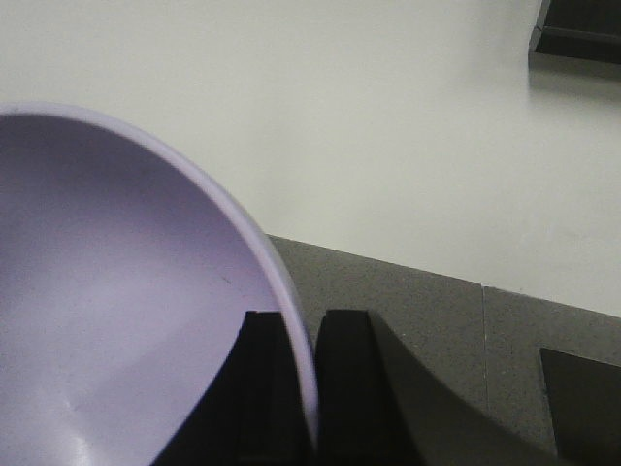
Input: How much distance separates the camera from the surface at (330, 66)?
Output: Roughly 590 mm.
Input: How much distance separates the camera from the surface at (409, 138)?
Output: Roughly 602 mm.
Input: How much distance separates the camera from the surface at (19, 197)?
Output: Roughly 143 mm.
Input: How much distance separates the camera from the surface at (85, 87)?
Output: Roughly 704 mm.
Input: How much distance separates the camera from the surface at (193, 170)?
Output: Roughly 102 mm.
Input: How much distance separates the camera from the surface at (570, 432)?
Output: Roughly 460 mm.
